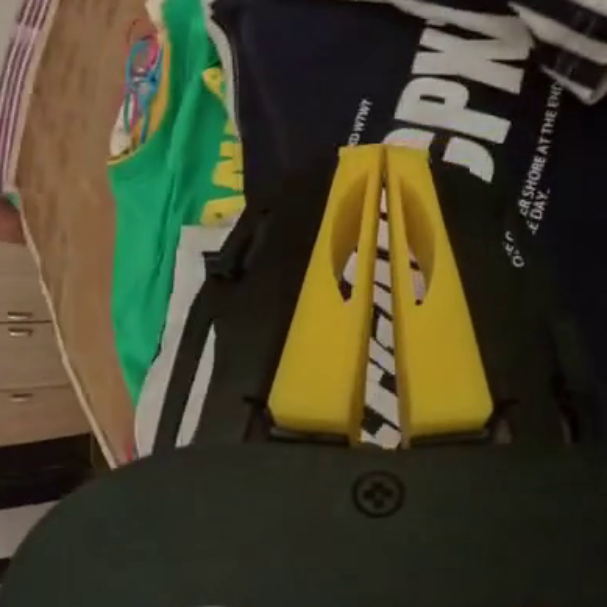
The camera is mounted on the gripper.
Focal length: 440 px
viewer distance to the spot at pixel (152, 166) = 48.0 cm
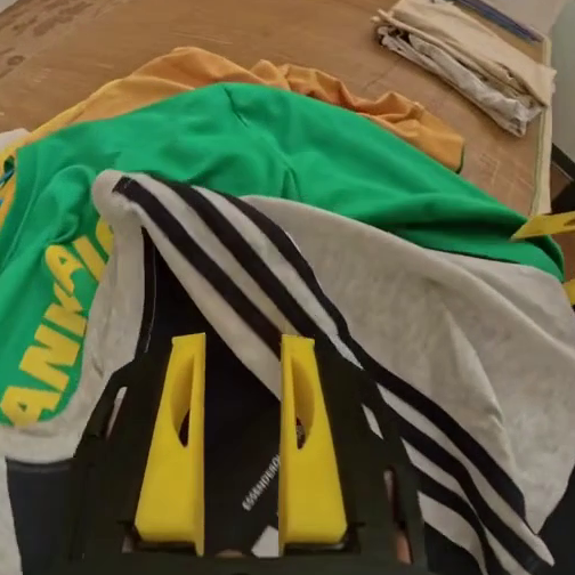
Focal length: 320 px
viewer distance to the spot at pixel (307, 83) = 37.4 cm
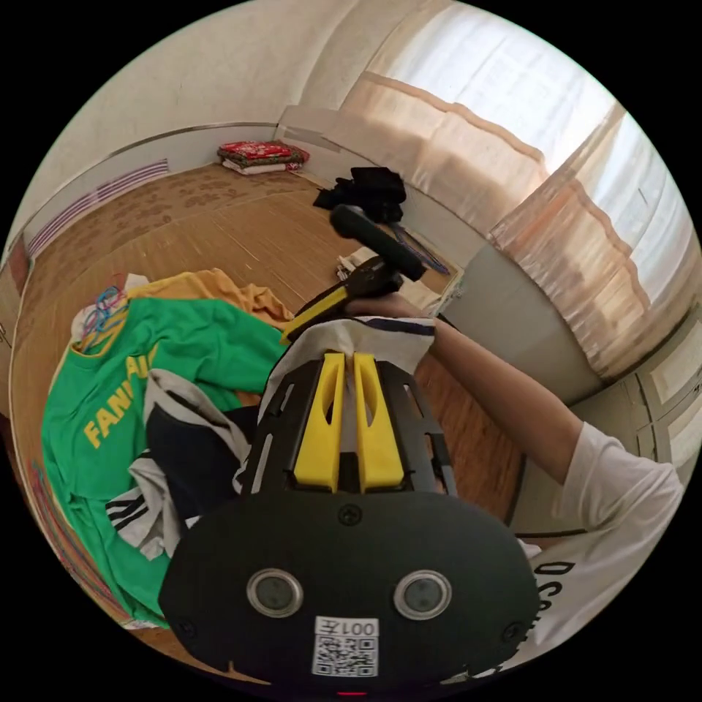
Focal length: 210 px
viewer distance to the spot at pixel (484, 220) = 91.3 cm
